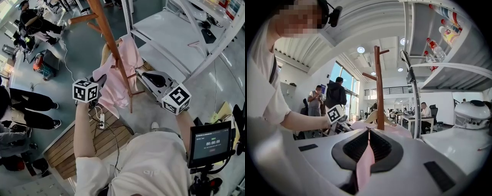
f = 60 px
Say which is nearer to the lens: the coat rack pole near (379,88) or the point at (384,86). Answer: The coat rack pole near (379,88).
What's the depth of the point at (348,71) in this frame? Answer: 4.44 m.
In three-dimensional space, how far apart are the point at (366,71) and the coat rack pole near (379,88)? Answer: 5.73 m.
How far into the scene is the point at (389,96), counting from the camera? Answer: 5.76 m.
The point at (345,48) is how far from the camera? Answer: 1.07 m.
